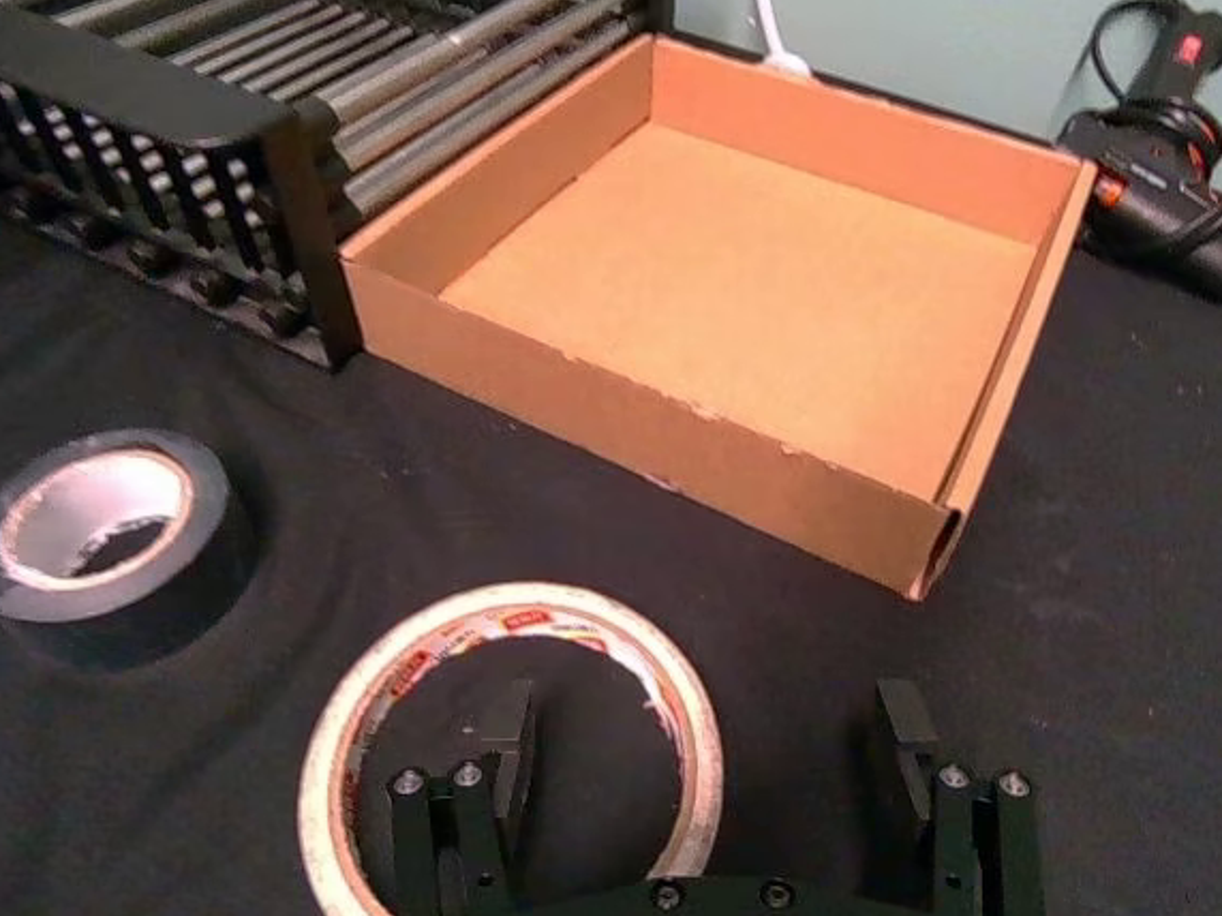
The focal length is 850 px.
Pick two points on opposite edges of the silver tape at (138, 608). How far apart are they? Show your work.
Real span: about 6.3 cm
Opposite edges: (121, 431), (121, 670)
Apparent span = 670 - 431 = 239 px
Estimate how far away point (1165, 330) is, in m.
0.32
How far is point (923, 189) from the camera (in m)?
0.36
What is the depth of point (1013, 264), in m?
0.34
